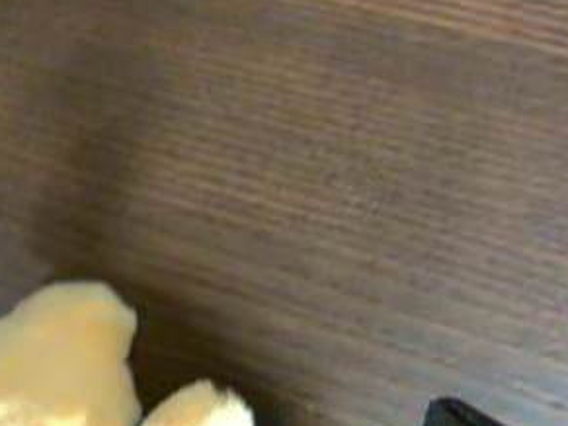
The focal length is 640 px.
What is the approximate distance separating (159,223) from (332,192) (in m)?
0.047

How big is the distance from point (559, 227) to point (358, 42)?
67mm

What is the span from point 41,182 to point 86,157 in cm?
1.5

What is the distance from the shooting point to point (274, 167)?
0.171 m

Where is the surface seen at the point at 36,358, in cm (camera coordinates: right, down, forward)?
(-5.6, 3.3, 13.5)

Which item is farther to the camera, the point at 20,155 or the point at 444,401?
the point at 20,155

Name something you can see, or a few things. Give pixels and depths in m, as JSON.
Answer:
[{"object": "yellow plush duck", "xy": [36, 425], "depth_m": 0.125}]

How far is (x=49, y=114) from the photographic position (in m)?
0.170

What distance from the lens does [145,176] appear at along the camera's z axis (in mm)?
171

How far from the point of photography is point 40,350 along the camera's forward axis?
137 mm

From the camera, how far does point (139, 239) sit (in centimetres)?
17.3

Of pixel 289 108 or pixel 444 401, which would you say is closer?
pixel 444 401

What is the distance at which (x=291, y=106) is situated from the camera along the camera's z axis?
0.169m

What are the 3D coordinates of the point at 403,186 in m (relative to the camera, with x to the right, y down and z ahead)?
(0.029, -0.007, 0.170)

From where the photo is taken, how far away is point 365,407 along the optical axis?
17.5 centimetres

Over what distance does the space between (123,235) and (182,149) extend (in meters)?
0.029

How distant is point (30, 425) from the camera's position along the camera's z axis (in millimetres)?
125
